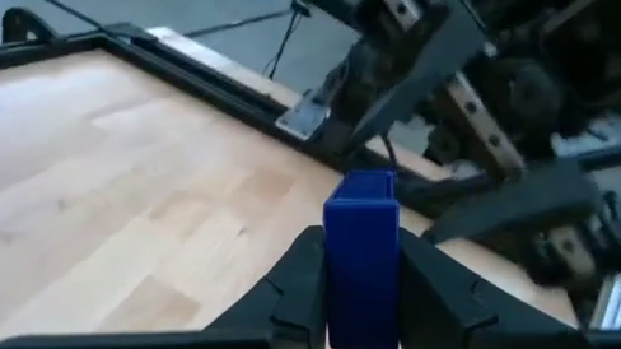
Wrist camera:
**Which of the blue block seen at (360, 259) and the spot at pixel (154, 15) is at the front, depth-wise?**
blue block seen at (360, 259)

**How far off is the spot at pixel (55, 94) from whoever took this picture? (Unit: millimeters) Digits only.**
459

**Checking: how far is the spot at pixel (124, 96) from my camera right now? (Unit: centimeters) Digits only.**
50.9

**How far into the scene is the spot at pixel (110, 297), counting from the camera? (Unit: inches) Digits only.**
11.6

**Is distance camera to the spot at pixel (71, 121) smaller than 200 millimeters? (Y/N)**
N

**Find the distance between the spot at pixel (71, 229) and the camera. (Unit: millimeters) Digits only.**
328

